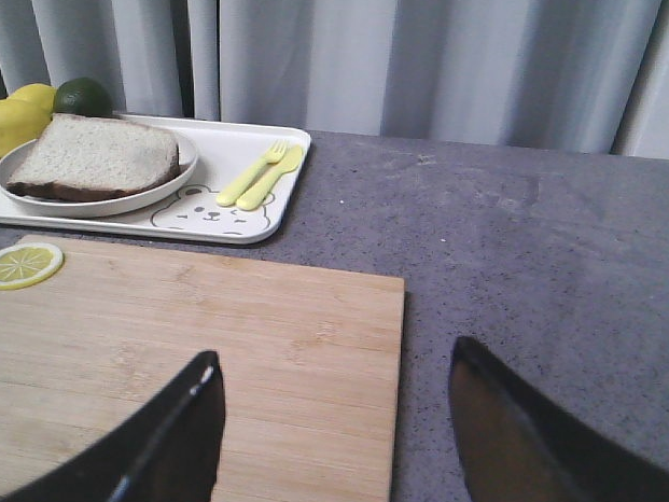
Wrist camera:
[request] Depth comparison between point (393, 320) and point (503, 263): which is farther?
[reply] Point (503, 263)
[request] Is it the case that point (198, 318) lies farther from the camera than point (230, 185)? Reply YES or NO.
[reply] NO
[request] Tell me the distance from the viewpoint to point (534, 408).
[reply] About 84 millimetres
[request] What depth would a depth sensor at the camera report for point (130, 185)?
[reply] About 496 millimetres
